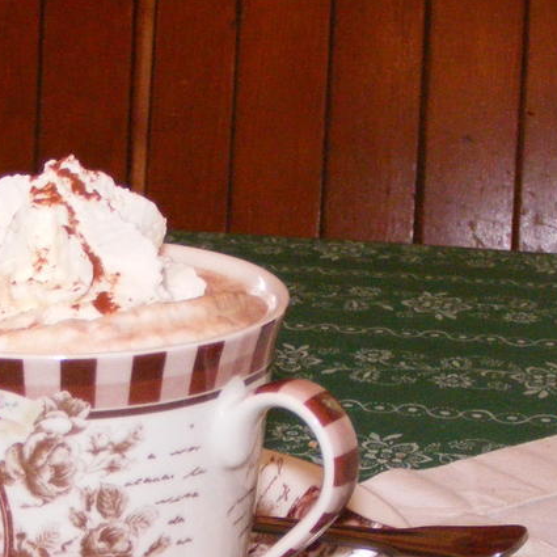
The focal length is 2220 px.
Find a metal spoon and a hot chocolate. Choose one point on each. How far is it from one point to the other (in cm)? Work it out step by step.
Metal spoon: pixel (418, 540), depth ≈ 52.7 cm
Hot chocolate: pixel (53, 273), depth ≈ 49.1 cm
Gap across the image ≈ 10.5 cm
Depth gap = 52.7 - 49.1 = 3.6 cm
Distance = √(gap across the image² + depth gap²) = √(10.5² + 3.6²) = 11.1 cm
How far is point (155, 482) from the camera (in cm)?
48.1
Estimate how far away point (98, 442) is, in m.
0.471
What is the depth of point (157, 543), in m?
0.485
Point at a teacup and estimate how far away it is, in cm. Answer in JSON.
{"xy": [76, 482], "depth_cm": 47.4}
